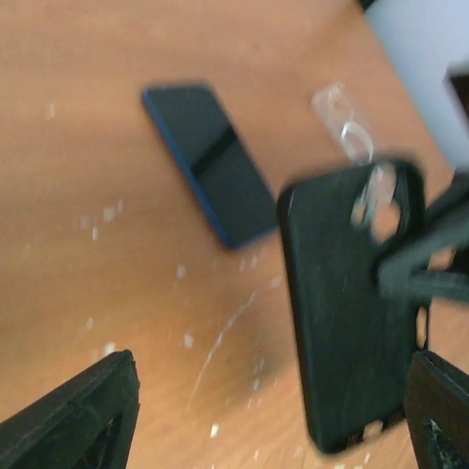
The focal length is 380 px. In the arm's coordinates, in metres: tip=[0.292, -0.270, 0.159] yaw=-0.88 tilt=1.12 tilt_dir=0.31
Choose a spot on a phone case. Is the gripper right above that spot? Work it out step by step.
Phone case: pixel (355, 332)
Spot straight below the gripper: (98, 424)
Offset right in the picture ≈ 0.087 m
Offset up in the picture ≈ 0.039 m
Picture right, in the arm's axes = (cos(yaw), sin(yaw)) = (cos(-0.88), sin(-0.88)) = (0.637, -0.771)
Picture up, in the arm's axes = (-sin(yaw), cos(yaw)) = (0.771, 0.637)
Move = offset right × picture right + offset up × picture up = 0.087 × (0.637, -0.771) + 0.039 × (0.771, 0.637) = (0.085, -0.042) m
Goal = tip + move = (0.292, -0.270) + (0.085, -0.042) = (0.377, -0.312) m
Distance to move = √(0.085² + (-0.042)²) = 0.095 m
Lined up (within 0.02 m)? 0.095 ≥ 0.02, so no
